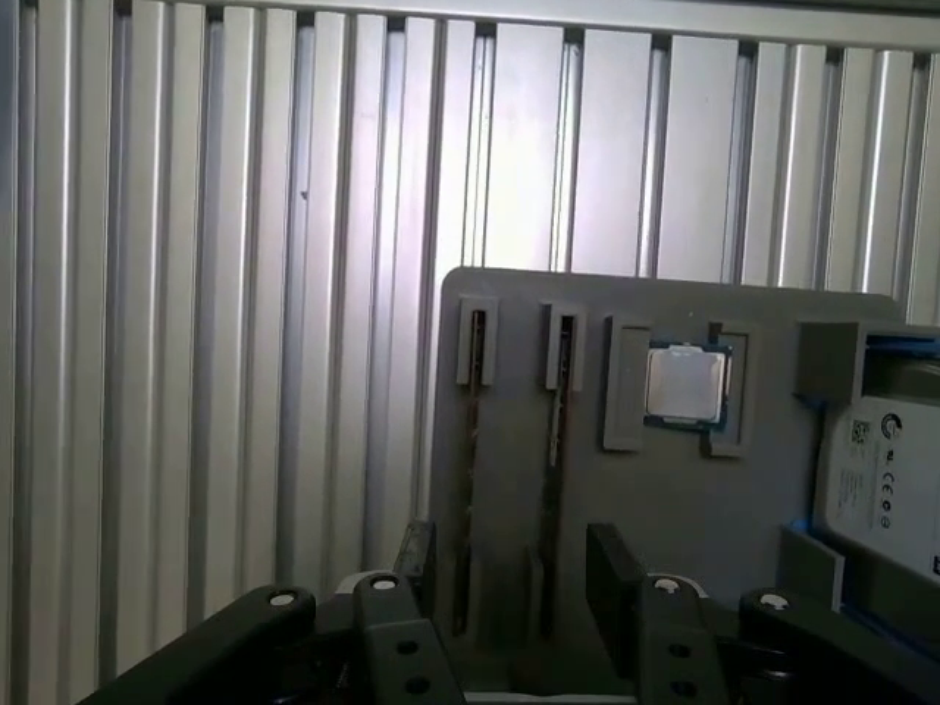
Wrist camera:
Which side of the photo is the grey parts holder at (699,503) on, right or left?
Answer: right
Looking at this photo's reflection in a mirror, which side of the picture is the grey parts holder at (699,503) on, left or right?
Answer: left
